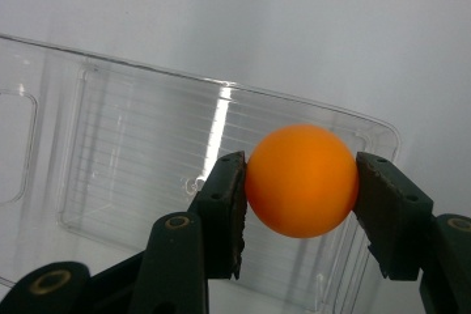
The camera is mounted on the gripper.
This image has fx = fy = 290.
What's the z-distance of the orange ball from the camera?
7.8 cm.

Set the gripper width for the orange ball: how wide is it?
3.4 cm.

